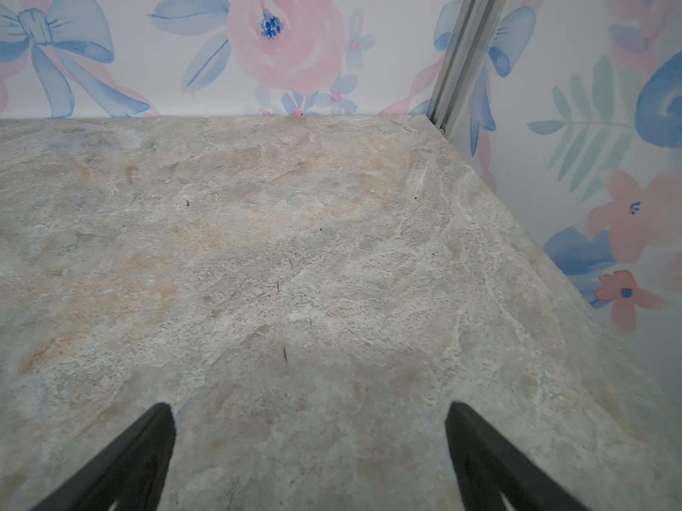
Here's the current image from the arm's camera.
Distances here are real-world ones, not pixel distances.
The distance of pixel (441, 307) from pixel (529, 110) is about 25.9cm.
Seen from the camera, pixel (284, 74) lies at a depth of 37.6cm.
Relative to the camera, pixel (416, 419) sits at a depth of 17.0cm.
